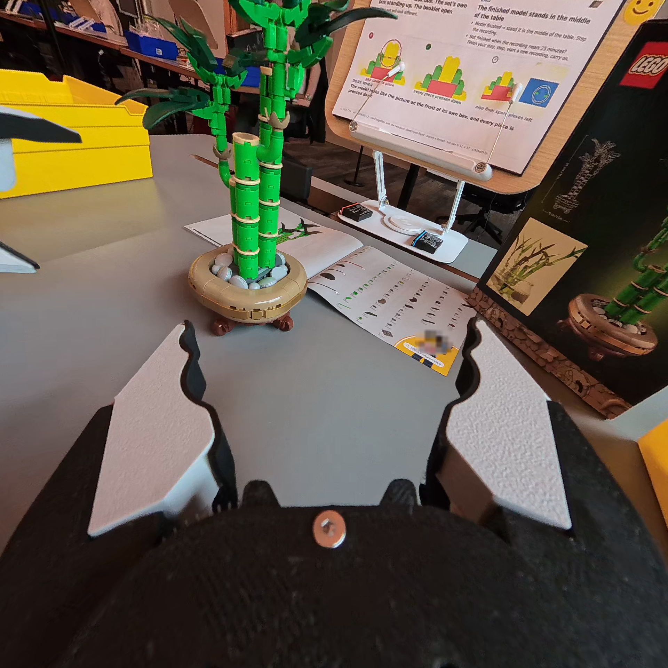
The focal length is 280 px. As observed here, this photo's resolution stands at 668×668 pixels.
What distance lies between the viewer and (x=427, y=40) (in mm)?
361

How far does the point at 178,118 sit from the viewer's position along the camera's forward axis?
260.2cm

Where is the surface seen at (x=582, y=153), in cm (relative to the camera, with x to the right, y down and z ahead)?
(21.5, -15.6, 24.3)

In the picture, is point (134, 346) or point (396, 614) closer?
point (396, 614)

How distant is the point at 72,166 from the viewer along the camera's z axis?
0.39 meters

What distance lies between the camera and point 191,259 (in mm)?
337

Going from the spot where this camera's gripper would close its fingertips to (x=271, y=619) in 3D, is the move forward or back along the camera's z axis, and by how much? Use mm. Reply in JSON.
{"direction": "back", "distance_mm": 113}

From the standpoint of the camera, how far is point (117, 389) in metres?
0.20

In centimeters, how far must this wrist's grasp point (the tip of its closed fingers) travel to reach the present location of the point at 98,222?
38.6

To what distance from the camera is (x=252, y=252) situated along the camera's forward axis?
0.736 ft

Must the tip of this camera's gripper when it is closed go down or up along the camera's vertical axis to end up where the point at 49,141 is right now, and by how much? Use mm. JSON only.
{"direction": "up", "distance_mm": 128}

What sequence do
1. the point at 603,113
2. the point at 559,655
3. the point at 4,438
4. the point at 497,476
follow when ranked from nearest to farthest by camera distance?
the point at 559,655
the point at 497,476
the point at 4,438
the point at 603,113

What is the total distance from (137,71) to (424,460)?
4690mm

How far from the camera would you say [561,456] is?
0.07 metres

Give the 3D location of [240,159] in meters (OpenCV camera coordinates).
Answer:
(-0.059, -0.110, 0.178)

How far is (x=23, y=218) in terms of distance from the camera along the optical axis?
0.34m

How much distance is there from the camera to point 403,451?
0.687 feet

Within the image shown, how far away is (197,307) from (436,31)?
451mm

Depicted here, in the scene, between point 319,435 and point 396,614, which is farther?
point 319,435

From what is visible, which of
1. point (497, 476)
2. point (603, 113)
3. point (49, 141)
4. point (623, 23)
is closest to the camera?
point (497, 476)

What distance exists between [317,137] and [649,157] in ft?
10.43

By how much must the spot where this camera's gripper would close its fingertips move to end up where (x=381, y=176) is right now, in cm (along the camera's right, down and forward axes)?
(8.7, -27.1, 35.2)

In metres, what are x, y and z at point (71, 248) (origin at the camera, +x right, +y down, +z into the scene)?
(-0.291, -0.094, 0.310)

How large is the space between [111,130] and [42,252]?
0.24 m

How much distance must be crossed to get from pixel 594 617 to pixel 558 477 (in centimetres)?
2.4

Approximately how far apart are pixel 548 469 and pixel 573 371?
29.3 cm

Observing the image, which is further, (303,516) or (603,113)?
(603,113)
